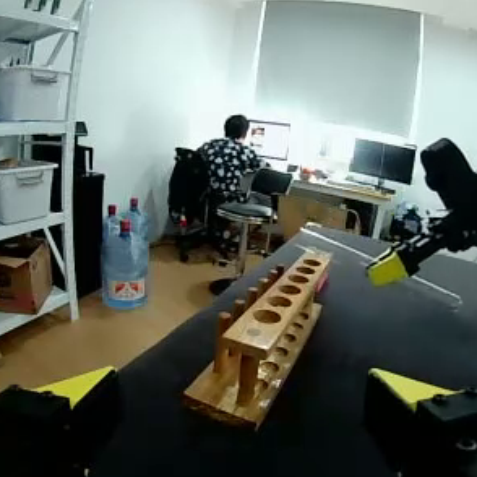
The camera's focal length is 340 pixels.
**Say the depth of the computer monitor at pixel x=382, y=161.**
258.1 cm

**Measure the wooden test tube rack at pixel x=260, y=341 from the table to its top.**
8.4 cm

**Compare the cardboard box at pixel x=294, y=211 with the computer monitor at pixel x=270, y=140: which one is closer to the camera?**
the cardboard box

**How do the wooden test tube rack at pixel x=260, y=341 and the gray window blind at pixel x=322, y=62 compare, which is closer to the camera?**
the wooden test tube rack

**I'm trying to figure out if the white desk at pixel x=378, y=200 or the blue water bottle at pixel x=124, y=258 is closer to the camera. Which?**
the blue water bottle

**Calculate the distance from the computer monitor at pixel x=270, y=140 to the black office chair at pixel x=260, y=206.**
114.4 cm

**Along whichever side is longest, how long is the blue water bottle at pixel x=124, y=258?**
49.9 cm

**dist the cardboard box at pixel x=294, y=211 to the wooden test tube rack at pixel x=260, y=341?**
157.4 cm

